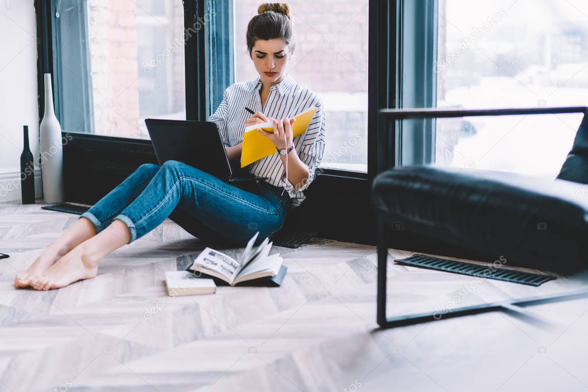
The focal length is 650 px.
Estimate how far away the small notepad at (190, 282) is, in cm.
210.9
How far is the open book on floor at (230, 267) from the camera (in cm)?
219.9
